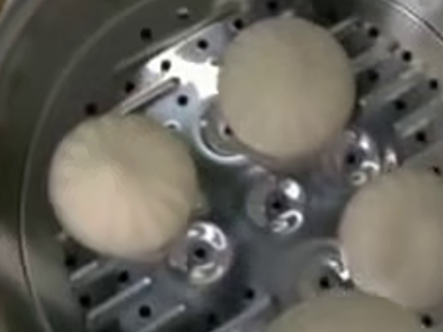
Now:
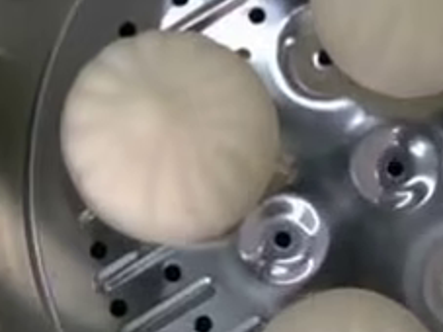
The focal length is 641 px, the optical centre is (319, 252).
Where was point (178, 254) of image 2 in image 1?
[126, 264]
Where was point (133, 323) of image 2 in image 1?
[95, 310]
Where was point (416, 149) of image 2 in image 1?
[290, 192]
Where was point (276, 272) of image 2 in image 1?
[195, 275]
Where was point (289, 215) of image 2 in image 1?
[204, 236]
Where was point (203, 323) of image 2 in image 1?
[145, 310]
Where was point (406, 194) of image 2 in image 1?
[282, 222]
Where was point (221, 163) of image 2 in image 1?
[158, 203]
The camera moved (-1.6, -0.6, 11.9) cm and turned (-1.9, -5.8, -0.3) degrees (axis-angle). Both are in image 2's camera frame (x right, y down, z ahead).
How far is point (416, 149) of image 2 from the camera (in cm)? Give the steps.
Match in image 1: (290, 192)
Lens distortion: small
With the camera's turn undone = (290, 192) rotated by (1.9, 5.8, 0.3) degrees = (355, 170)
Disparity in x = 355 - 416 = -61 px
Pixels from centre = 355 - 319 = 36 px
Depth = (focal length * move right - pixels from centre * move ahead) / disparity = (641 * (-1.6) - 36 * 11.9) / (-61) = (-1025.6 - 428.4) / (-61) = -1454 / (-61) = 23.8 cm
